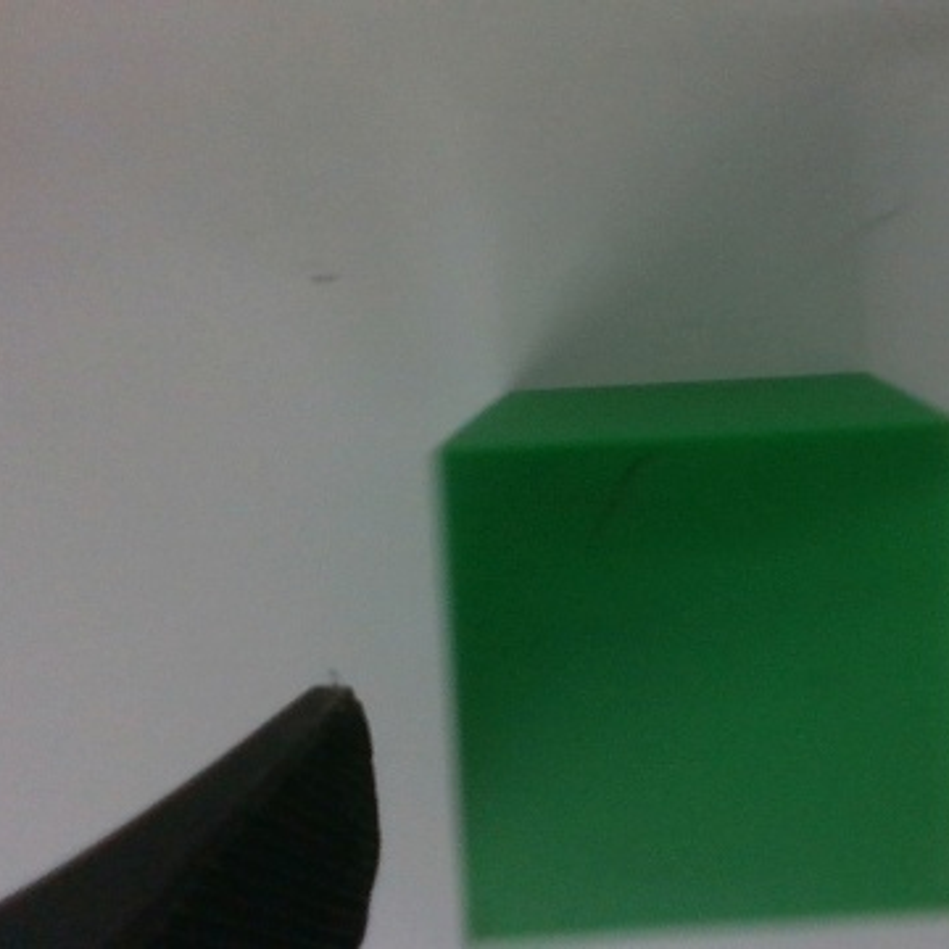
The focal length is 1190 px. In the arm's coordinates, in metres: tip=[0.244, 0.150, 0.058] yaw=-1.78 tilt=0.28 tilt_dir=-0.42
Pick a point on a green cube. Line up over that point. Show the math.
Green cube: at (702, 670)
Where the gripper would land: (725, 802)
Offset right in the picture ≈ -0.003 m
Offset up in the picture ≈ 0.014 m
Picture right, in the arm's axes = (cos(yaw), sin(yaw)) = (cos(-1.78), sin(-1.78)) = (-0.208, -0.978)
Picture up, in the arm's axes = (-sin(yaw), cos(yaw)) = (0.978, -0.208)
Move = offset right · picture right + offset up · picture up = -0.003 · (-0.208, -0.978) + 0.014 · (0.978, -0.208) = (0.014, 0.000) m
Target = tip + move = (0.244, 0.150) + (0.014, 0.000) = (0.258, 0.150) m
Distance to move = √(0.014² + 0.000²) = 0.014 m
Lined up to begin with (within 0.02 m)? 0.014 < 0.02, so yes
